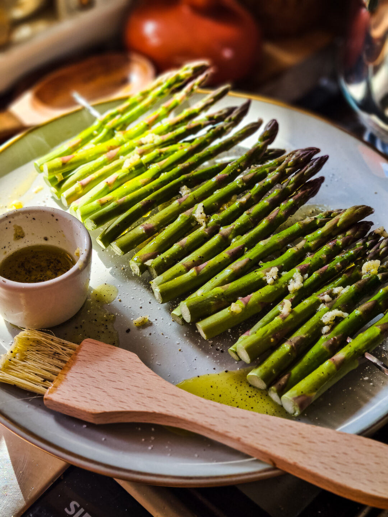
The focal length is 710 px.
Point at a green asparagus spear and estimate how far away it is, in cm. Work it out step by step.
Position in the image: (157, 167)
Edges: (64, 203), (247, 108)
Span in the image = sqrt((247 - 64)**2 + (203 - 108)**2) = 206 px
Actual span ~ 14.5 cm
Distance = focal length * actual span / span in the image = 710 * 14.5 / 206 = 50.0 cm
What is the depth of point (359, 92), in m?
0.577
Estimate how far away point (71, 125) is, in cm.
55.6
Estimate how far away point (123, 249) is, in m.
0.459
